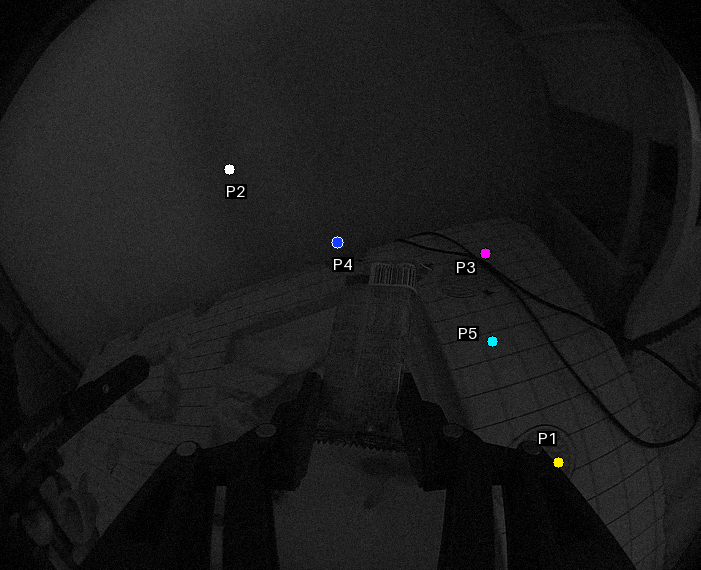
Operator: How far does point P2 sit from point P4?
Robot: 22.4 cm
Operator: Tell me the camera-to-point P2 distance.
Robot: 35.7 cm
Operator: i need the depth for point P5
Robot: 22.6 cm
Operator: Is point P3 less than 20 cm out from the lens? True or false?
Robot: false
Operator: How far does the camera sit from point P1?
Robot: 13.1 cm
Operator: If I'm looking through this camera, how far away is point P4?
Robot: 45.4 cm
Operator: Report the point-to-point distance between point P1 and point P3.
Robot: 25.3 cm
